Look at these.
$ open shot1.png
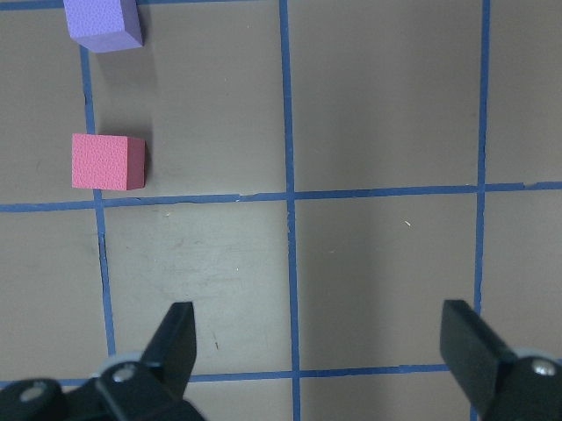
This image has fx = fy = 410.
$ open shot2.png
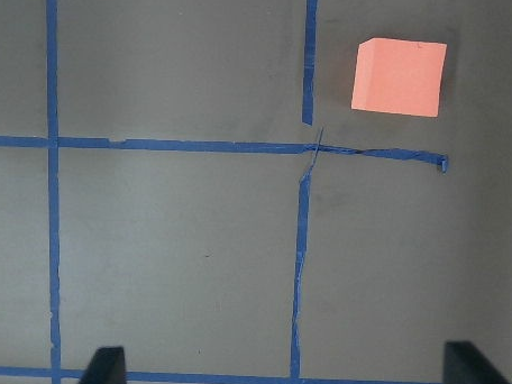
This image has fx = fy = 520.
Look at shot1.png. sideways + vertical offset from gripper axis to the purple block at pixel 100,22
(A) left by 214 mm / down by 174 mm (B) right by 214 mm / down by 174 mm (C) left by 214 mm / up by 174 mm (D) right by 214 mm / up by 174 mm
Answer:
C
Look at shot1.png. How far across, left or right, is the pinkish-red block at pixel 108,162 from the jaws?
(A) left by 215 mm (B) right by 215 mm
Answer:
A
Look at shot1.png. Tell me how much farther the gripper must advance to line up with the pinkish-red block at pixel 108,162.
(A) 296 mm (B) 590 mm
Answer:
A
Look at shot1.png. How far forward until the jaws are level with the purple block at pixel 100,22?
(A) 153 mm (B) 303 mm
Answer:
B
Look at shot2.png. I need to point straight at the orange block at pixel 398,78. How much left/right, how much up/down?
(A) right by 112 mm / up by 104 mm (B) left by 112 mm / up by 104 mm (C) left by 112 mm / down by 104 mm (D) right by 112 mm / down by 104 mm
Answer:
A
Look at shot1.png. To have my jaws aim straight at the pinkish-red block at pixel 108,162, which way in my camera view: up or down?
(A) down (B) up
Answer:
B
